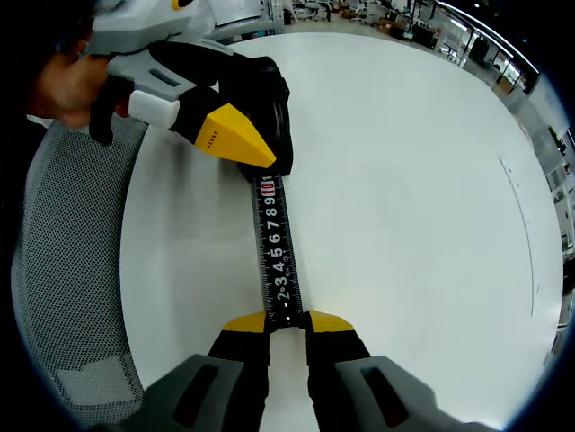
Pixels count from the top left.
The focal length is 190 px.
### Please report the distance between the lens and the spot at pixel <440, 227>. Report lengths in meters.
0.137 m

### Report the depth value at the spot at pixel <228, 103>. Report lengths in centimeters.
9.3 cm

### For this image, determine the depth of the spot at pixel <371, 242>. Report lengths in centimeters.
13.8 cm

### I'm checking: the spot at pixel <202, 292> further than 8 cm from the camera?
Yes

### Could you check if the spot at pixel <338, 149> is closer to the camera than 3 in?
No

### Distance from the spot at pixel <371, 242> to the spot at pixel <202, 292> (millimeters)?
139 mm

